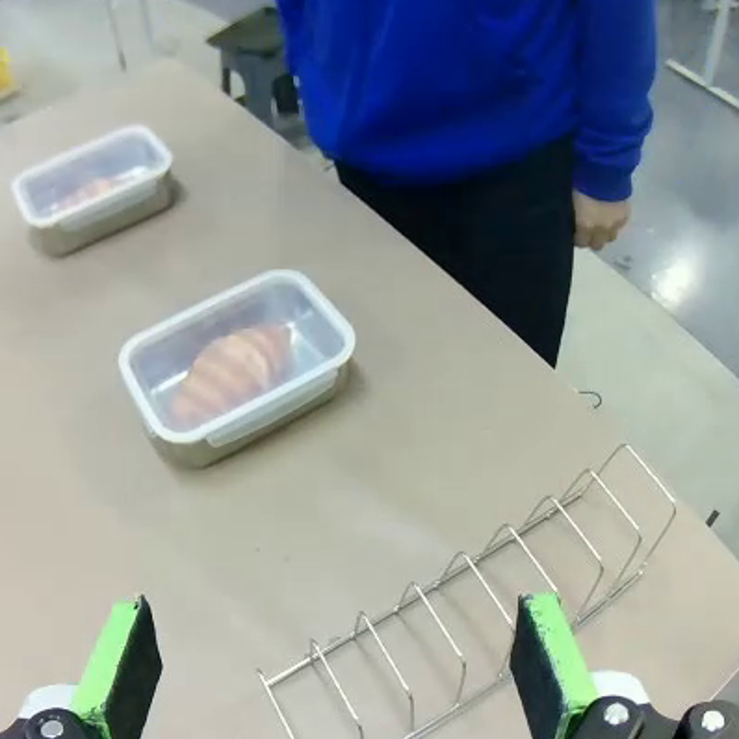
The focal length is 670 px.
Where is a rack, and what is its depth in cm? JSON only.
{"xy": [593, 494], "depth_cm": 52.3}
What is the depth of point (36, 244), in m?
0.785
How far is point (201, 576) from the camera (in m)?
0.519
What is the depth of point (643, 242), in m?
1.945
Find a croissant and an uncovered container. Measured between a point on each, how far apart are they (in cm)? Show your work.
Croissant: pixel (238, 368), depth ≈ 63.8 cm
Uncovered container: pixel (275, 299), depth ≈ 63.7 cm
Difference in the image plane ≈ 7.5 cm
Depth difference = 63.8 - 63.7 = 0.1 cm
Straight-line distance = √(difference in the image plane² + depth difference²) = √(7.5² + 0.1²) = 7.5 cm
